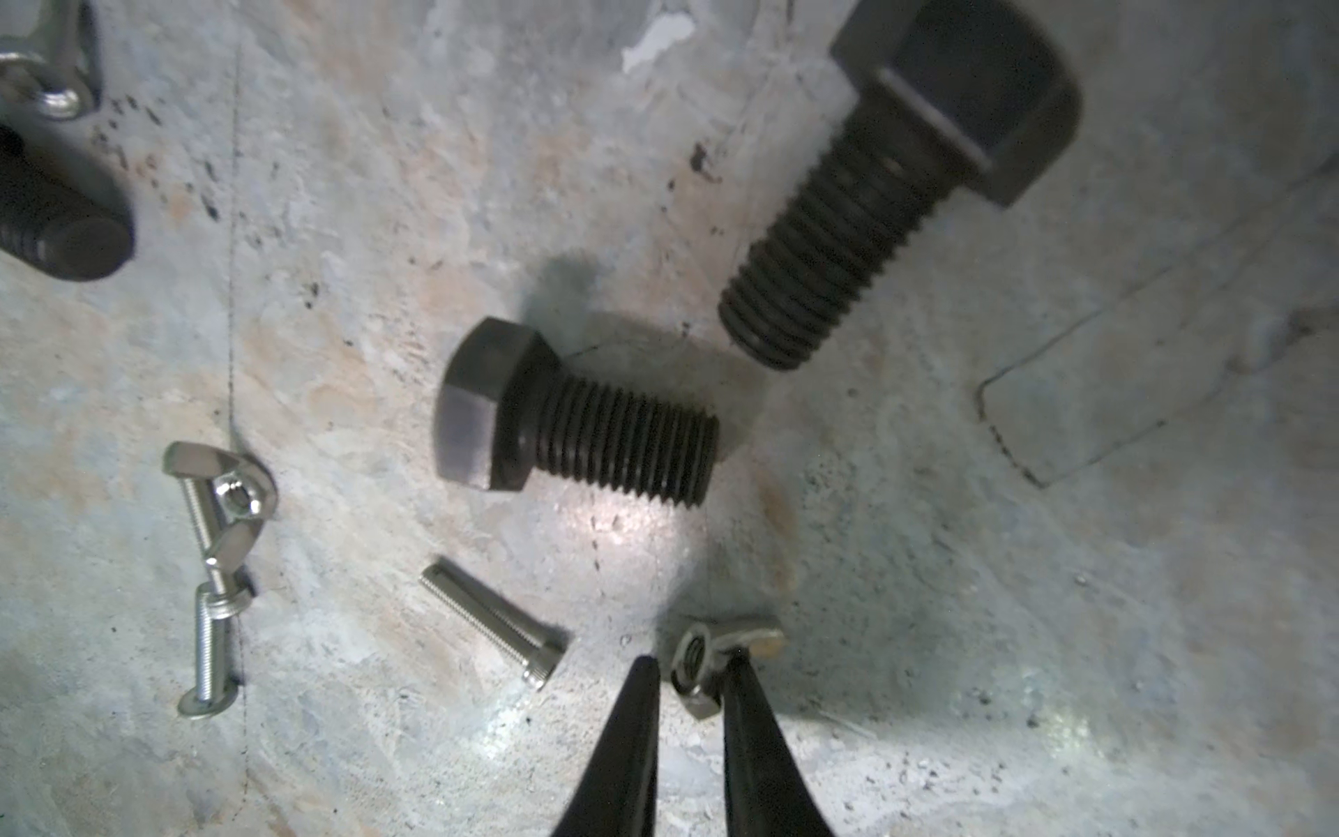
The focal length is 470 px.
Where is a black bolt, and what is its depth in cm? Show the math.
Pixel: (523, 416)
Endpoints: (440, 391), (714, 460)
Size in pixels = √((714 - 440)² + (460 - 391)²) = 283 px
Real size ≈ 4.3 cm
Distance from the camera = focal length × real size / size in pixels = 470 × 4.3 / 283 = 7.1 cm
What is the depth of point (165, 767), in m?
0.159
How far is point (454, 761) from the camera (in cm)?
12.5
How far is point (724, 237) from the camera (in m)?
0.075
